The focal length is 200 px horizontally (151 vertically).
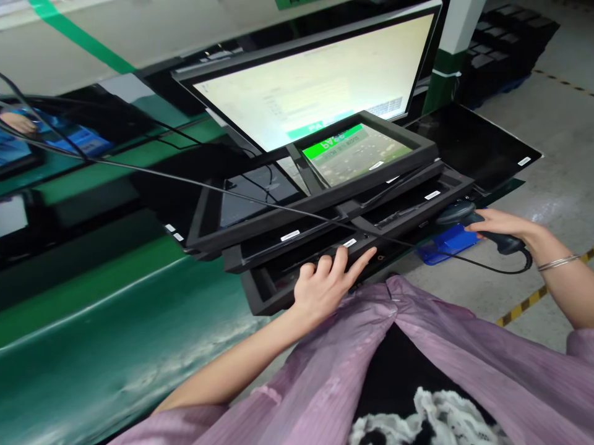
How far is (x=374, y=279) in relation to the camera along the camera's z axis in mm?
1110

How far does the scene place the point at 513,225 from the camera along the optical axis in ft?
0.69

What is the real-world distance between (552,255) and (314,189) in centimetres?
39.4

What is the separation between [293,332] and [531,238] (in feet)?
1.27

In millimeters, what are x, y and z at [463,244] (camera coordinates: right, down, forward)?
(725, 134, 691)

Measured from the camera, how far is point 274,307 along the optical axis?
306mm

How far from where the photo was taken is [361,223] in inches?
12.30

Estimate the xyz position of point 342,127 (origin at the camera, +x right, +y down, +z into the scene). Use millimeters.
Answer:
(111, -319, 494)

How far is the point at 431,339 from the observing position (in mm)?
187

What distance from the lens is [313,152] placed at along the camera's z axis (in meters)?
0.53

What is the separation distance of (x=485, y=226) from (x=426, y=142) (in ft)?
0.70

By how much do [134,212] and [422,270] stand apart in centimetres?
125.0

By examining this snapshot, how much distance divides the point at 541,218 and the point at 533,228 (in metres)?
1.47

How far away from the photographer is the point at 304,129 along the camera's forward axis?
0.49 m

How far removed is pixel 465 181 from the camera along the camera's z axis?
261 millimetres

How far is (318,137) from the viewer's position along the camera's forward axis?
20.14 inches

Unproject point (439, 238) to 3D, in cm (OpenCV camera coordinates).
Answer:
(56.0, 9.0, 66.1)

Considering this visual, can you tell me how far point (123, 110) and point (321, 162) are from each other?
907mm
